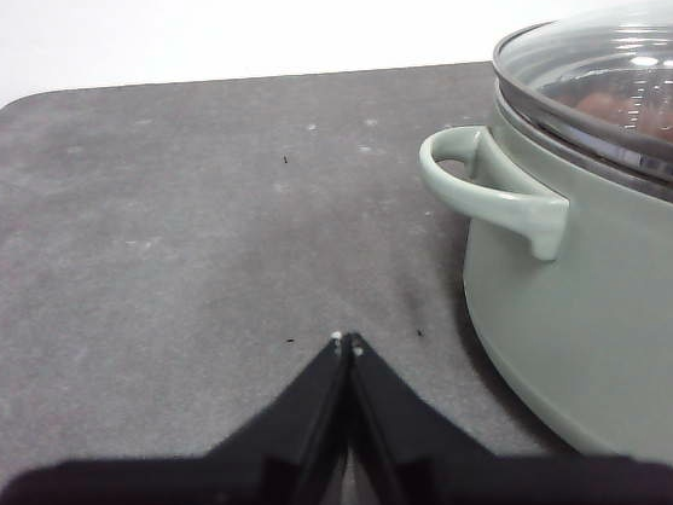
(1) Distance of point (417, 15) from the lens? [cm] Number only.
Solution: 72.4
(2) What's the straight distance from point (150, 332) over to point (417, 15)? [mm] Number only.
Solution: 582
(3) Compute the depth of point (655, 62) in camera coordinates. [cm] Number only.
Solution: 28.4
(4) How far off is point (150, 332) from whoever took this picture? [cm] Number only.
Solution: 32.3
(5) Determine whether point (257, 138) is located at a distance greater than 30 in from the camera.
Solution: no
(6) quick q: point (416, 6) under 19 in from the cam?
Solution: no
